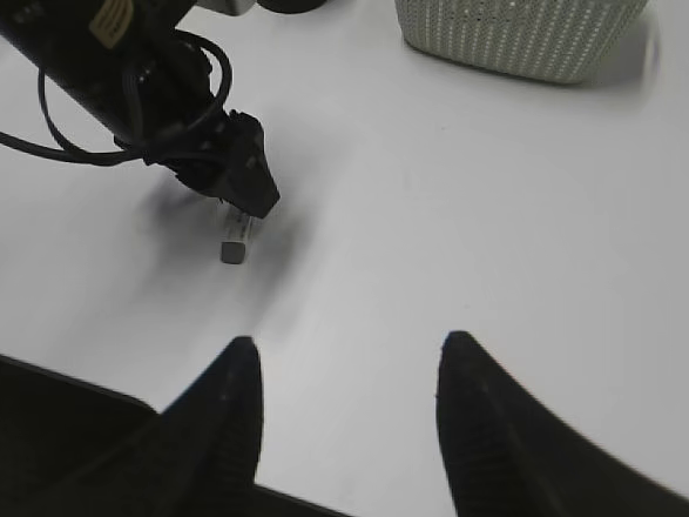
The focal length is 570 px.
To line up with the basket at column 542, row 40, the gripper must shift right.
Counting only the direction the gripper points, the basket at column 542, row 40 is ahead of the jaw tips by 13.9 in.
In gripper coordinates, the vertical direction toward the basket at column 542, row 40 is up.
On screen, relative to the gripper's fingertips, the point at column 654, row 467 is lower.
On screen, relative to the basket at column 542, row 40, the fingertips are lower.
